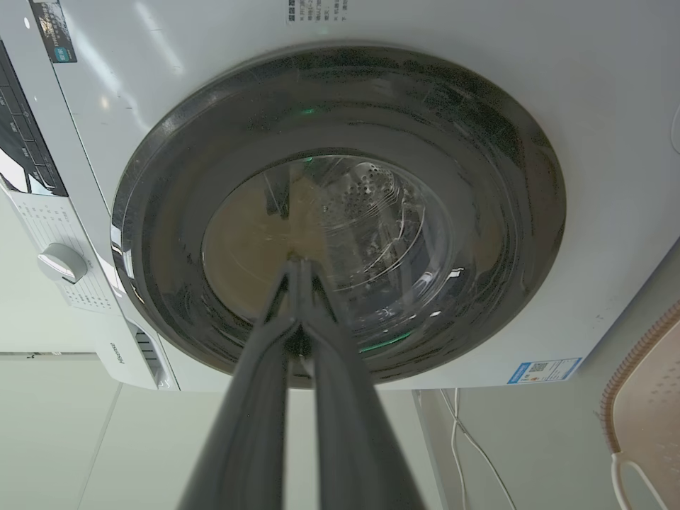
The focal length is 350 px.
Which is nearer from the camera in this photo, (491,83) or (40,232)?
(491,83)

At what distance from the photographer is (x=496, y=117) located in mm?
321

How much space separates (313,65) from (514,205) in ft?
0.794

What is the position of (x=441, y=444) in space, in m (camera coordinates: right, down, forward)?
(0.358, 0.678, 1.308)

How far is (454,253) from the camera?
439 mm

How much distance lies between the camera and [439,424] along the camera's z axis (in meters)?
1.316

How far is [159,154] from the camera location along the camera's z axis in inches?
11.90

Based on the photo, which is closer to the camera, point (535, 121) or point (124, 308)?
point (535, 121)

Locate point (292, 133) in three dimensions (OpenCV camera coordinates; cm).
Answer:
(-4.2, -10.8, 30.7)

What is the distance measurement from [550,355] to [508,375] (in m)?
0.076

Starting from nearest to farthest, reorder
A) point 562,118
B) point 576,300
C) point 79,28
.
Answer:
point 79,28 < point 562,118 < point 576,300

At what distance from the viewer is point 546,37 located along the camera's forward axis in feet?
1.066

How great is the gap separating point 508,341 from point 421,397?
1005 mm

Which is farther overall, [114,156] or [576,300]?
[576,300]

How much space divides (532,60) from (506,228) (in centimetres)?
16.1

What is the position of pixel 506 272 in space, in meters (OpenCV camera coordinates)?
(0.193, 0.020, 0.437)

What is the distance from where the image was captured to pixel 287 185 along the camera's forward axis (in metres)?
0.398

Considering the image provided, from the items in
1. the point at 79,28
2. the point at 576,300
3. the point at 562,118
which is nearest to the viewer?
the point at 79,28

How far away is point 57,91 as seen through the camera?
0.308 m

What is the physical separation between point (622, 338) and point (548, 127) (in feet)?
1.358

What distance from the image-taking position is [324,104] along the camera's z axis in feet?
0.955

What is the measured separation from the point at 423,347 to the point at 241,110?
41.0 cm

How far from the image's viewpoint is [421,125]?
0.314 meters
